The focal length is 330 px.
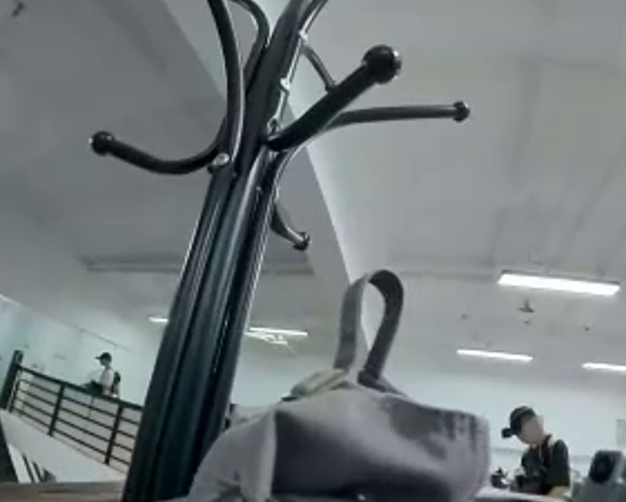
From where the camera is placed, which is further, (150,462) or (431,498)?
(150,462)

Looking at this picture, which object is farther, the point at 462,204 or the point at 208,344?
the point at 462,204

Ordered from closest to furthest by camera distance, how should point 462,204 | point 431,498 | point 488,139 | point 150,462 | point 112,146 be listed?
point 431,498 < point 150,462 < point 112,146 < point 488,139 < point 462,204

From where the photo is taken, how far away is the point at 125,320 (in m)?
5.099

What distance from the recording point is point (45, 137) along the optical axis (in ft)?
9.192

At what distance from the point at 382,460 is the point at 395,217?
11.632ft

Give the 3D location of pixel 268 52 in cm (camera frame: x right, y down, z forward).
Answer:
(-3.8, -19.8, 32.3)

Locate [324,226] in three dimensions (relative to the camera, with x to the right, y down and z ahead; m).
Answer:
(0.054, -0.119, 1.650)

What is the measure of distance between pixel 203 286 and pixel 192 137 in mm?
3090

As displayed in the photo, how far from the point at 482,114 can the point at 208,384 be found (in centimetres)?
278.5

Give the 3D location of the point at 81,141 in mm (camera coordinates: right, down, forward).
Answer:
(-2222, -1204, 2887)

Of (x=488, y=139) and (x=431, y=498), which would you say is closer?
(x=431, y=498)

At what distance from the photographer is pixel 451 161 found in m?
2.819

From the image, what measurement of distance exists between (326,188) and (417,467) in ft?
4.715

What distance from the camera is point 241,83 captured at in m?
0.259

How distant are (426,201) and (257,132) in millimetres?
3242

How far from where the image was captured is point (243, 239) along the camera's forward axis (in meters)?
0.225

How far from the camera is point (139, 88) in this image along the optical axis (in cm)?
243.9

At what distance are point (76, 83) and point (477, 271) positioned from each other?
14.807ft

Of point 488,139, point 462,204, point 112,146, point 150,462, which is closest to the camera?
point 150,462

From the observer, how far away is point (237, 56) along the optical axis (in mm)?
253

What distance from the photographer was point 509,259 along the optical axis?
375.9cm

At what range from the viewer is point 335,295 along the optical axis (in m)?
2.349
